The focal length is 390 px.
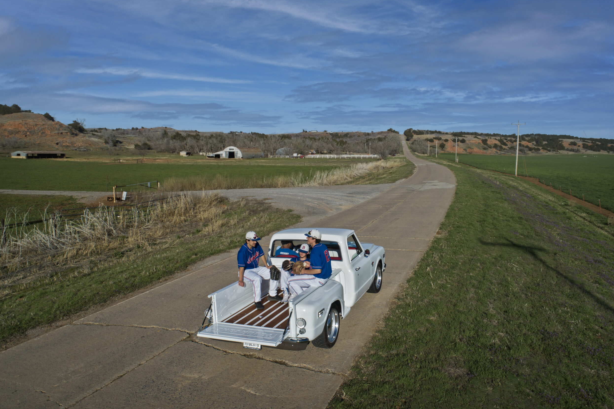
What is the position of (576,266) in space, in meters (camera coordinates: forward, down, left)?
(10.65, 1.69, -7.41)

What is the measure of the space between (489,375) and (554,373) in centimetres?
88

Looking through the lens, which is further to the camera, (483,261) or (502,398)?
(483,261)

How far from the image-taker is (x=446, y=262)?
9936 millimetres

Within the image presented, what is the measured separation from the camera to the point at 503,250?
37.8ft

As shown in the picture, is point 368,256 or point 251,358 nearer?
point 251,358

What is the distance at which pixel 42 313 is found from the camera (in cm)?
721

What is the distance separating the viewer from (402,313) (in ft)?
22.4

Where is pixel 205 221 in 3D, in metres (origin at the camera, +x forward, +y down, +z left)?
(20.08, 0.86, 5.24)

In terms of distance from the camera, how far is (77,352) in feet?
18.7

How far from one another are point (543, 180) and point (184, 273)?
49497mm

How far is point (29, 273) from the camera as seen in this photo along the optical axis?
11.0m

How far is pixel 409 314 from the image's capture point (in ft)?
22.2

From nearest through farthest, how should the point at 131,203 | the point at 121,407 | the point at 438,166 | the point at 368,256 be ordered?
1. the point at 121,407
2. the point at 368,256
3. the point at 131,203
4. the point at 438,166

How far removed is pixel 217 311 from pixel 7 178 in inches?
2377

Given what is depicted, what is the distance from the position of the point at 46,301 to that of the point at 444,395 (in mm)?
7662

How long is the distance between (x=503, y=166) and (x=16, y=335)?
79.5 metres

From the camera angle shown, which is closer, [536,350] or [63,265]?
[536,350]

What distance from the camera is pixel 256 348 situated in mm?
5011

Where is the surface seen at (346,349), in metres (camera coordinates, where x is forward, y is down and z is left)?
(5.67, 2.12, -0.57)

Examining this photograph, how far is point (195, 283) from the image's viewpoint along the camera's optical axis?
8814 mm

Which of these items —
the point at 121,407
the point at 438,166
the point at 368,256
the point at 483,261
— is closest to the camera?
the point at 121,407

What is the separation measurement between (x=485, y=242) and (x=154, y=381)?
1089cm
